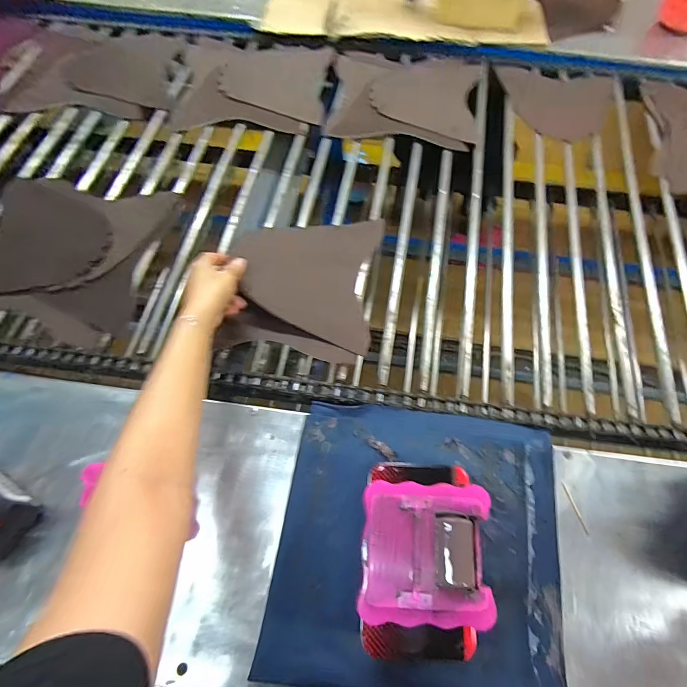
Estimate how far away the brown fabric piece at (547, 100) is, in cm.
80.7
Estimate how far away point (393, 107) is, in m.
0.79
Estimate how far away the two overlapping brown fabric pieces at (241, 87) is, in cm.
80.0
